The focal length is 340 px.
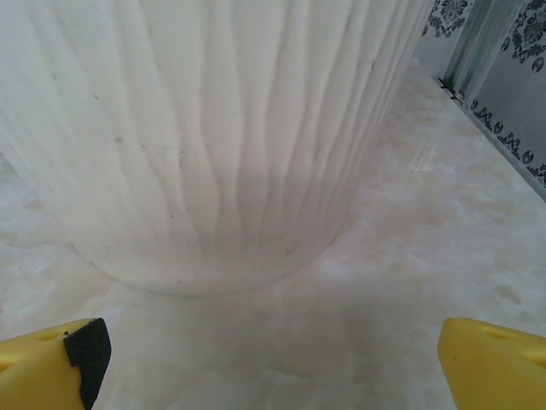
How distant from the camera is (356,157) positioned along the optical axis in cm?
16.1

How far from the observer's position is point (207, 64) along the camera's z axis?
9.1cm

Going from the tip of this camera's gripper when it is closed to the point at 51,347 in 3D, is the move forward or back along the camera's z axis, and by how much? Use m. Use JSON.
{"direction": "back", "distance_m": 0.021}

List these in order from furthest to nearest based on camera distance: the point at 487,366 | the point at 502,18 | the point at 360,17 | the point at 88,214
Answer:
the point at 502,18, the point at 88,214, the point at 360,17, the point at 487,366

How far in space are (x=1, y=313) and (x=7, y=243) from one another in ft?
0.174

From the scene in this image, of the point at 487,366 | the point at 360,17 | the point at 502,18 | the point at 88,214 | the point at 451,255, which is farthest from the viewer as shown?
the point at 502,18

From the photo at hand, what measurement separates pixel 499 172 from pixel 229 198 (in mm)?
270

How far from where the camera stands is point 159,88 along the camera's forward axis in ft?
0.308

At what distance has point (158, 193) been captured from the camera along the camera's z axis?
0.126m

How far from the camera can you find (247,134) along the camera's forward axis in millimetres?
112

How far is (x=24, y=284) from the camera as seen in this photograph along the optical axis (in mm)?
194

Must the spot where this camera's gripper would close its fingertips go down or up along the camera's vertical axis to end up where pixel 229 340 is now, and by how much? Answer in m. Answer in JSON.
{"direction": "down", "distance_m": 0.035}

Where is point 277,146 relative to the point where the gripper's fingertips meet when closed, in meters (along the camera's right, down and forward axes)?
(0.001, -0.058, 0.028)

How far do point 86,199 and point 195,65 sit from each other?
77 mm

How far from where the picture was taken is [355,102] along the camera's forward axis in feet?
0.413

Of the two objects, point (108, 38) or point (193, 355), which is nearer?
point (108, 38)

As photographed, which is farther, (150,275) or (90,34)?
(150,275)

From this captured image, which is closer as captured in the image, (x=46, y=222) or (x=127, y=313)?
(x=127, y=313)

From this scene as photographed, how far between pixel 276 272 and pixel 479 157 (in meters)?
0.235

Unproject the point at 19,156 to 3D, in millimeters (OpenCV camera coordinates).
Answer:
(-97, -20, 127)

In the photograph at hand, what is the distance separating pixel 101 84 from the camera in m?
0.092

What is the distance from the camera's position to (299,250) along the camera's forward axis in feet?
0.623

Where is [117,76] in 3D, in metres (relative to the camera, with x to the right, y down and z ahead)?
(-0.042, -0.036, 0.090)

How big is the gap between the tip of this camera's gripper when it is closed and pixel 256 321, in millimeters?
97

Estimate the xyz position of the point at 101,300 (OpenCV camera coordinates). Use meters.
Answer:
(-0.098, 0.052, 0.190)

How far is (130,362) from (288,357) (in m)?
0.080

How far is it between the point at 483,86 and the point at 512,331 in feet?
1.508
